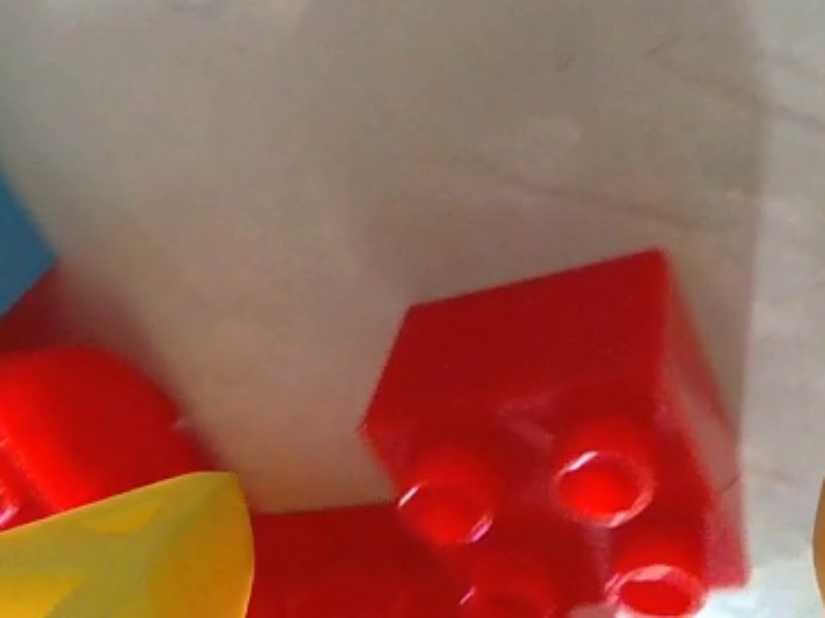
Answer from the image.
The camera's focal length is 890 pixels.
the red brick at 558,419 distance from fingertips = 0.02 m
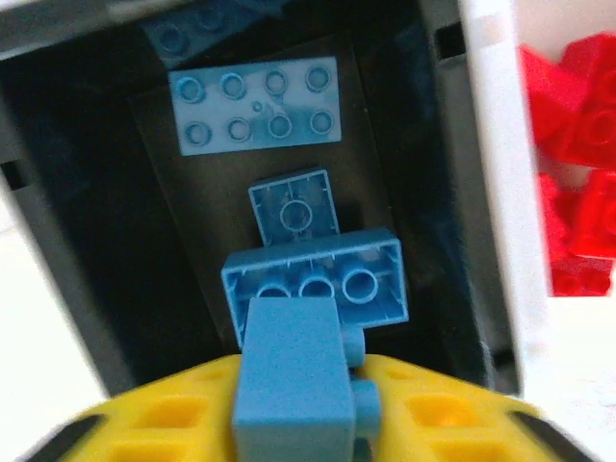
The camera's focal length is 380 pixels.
the black plastic bin at 144,241 distance from fingertips = 0.09 m
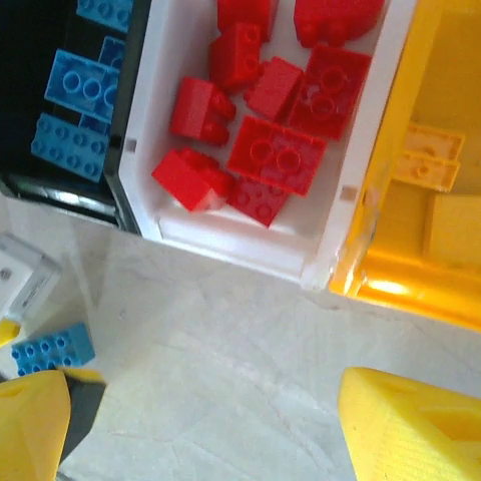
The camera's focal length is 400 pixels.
the black bin at 10,60 distance from fingertips = 0.26 m
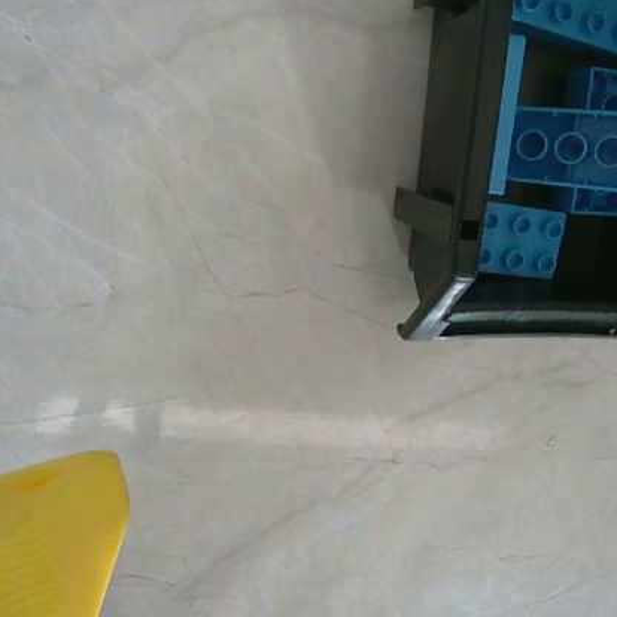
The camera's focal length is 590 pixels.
the black rectangular plastic bin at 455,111 distance from fingertips = 0.15 m
